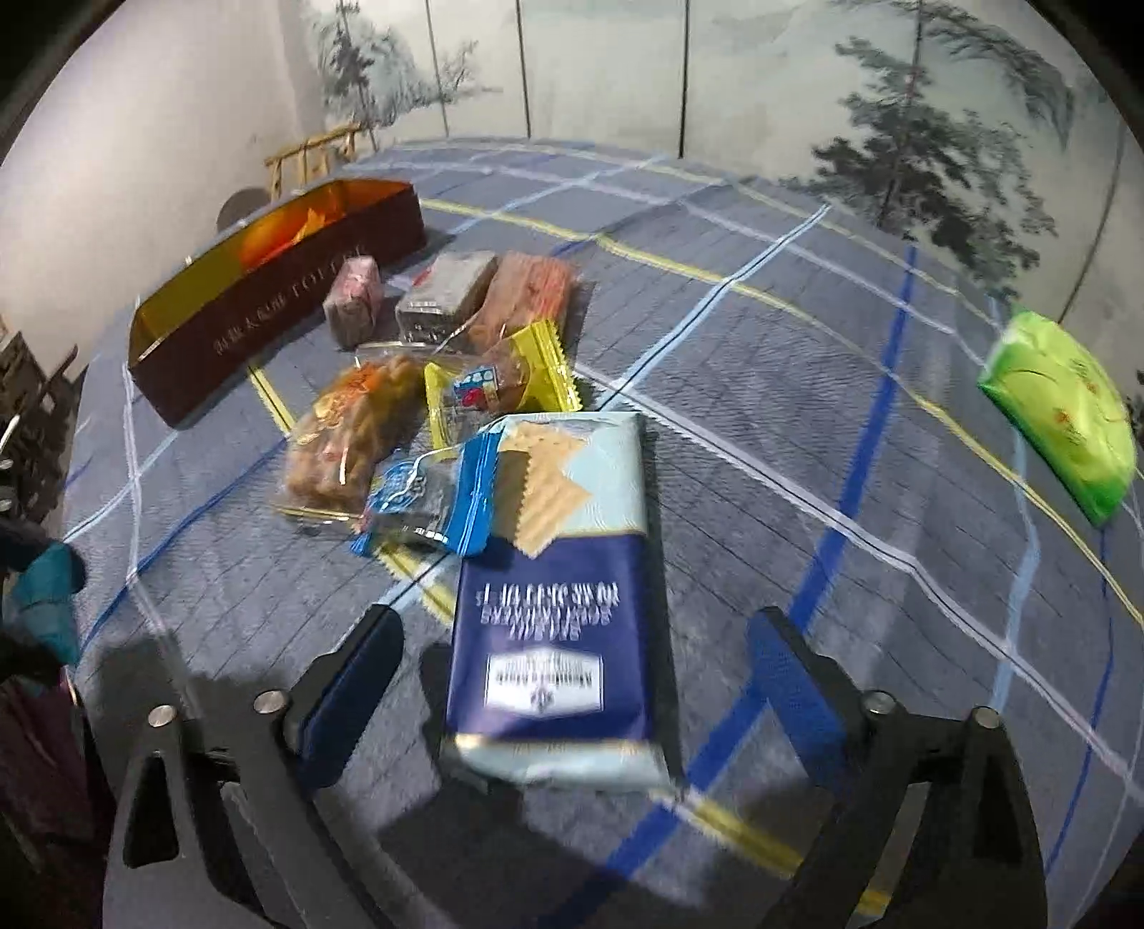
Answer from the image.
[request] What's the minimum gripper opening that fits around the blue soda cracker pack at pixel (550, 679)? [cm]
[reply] The blue soda cracker pack at pixel (550, 679) has a width of 5.2 centimetres.
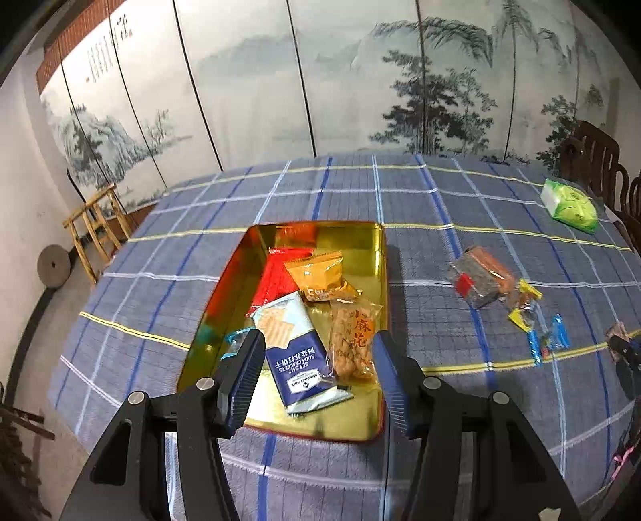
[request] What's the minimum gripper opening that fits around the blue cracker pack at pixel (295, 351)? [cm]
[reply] The blue cracker pack at pixel (295, 351) has a width of 5.3 centimetres.
